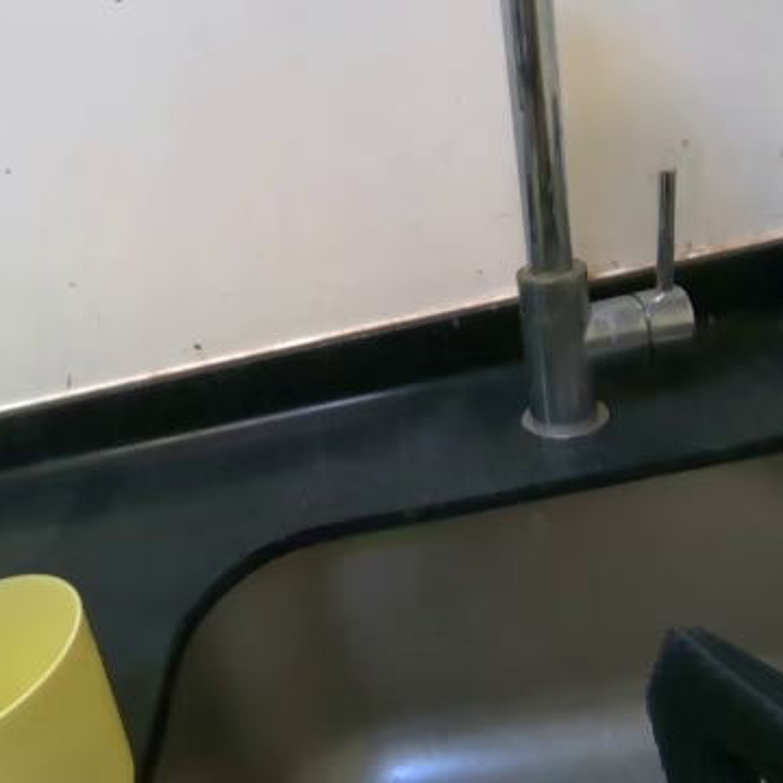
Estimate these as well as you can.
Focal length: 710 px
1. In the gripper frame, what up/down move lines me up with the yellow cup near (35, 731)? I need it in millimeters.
122 millimeters down
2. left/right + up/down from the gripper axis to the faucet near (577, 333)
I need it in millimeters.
149 millimeters right and 83 millimeters down
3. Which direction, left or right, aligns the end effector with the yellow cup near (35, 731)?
left
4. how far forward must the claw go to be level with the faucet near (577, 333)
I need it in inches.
roughly 12.1 inches
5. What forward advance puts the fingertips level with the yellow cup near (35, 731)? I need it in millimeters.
roughly 76 millimeters
